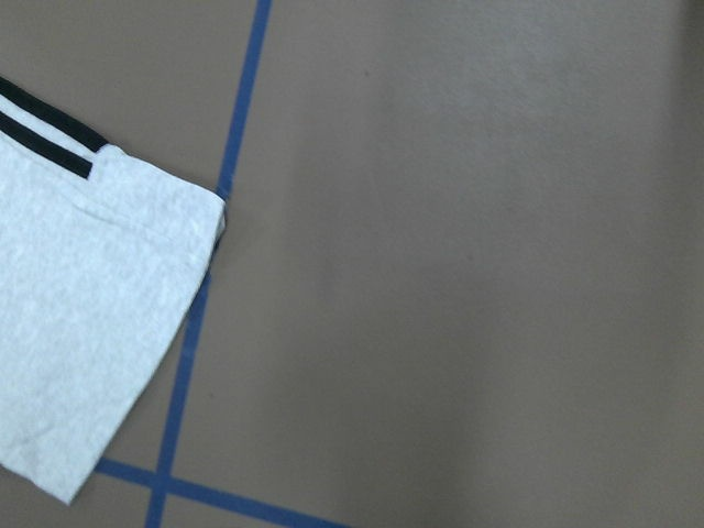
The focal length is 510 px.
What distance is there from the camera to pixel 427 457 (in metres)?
0.286

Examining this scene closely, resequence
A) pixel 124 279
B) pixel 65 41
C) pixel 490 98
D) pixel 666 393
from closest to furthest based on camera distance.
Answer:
pixel 666 393, pixel 490 98, pixel 124 279, pixel 65 41

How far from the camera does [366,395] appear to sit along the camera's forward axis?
295mm

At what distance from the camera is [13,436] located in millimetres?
325

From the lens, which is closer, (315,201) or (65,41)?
(315,201)

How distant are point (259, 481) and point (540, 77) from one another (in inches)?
11.40

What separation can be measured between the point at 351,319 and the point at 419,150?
4.31 inches

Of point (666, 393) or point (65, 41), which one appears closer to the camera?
point (666, 393)

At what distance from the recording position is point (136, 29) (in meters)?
0.346

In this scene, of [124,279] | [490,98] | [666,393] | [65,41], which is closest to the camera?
[666,393]

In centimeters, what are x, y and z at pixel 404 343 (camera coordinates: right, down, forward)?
(2.9, 4.7, 29.5)

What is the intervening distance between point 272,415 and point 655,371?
0.215 meters

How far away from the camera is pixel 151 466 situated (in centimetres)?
31.1

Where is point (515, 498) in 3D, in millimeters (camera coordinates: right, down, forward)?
(88, 129, 277)

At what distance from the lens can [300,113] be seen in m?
0.320

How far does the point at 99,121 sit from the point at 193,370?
180 mm

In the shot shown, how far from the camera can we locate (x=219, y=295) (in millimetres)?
316

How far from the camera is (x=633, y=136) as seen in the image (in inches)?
11.31

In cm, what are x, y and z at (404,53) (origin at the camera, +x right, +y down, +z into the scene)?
(3.1, -12.9, 31.4)

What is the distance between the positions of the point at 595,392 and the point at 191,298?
9.47 inches

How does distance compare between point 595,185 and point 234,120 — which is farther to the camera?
point 234,120

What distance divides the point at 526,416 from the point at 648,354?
0.073m

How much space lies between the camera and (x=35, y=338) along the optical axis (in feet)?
1.085
